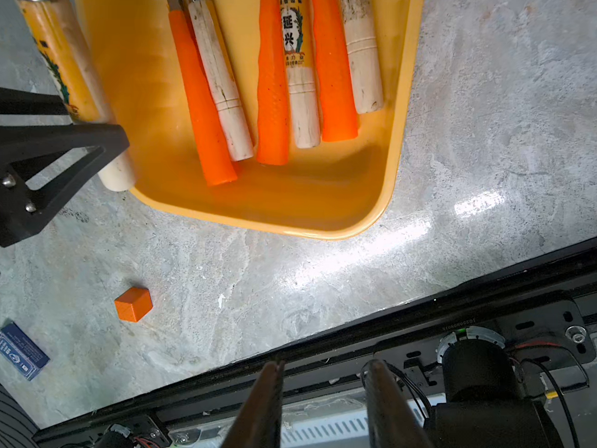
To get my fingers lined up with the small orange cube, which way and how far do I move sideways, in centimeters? 24.2 cm left
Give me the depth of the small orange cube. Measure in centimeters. around 40.0 cm
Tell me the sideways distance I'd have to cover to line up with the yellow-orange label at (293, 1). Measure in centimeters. 2.2 cm left
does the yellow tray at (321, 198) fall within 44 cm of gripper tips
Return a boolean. true
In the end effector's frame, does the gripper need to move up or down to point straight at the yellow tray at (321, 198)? down
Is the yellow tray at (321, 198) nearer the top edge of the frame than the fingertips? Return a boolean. true
